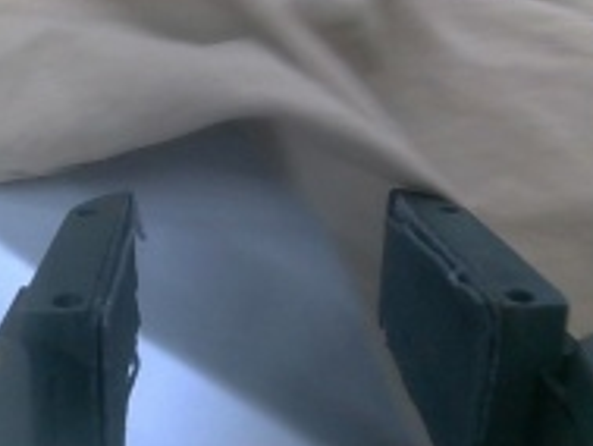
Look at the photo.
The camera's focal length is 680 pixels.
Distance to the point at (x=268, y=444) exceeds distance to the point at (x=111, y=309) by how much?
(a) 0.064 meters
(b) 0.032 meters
(a) 0.064 meters

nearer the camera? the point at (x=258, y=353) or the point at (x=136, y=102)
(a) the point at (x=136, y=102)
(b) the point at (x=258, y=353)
(a) the point at (x=136, y=102)

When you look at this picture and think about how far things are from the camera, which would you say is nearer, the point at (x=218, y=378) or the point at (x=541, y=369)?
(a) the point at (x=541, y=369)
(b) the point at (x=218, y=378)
(a) the point at (x=541, y=369)

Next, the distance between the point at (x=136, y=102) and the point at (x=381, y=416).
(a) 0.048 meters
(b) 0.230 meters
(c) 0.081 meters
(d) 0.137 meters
(c) 0.081 meters

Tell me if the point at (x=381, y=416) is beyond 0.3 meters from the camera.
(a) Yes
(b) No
(b) No

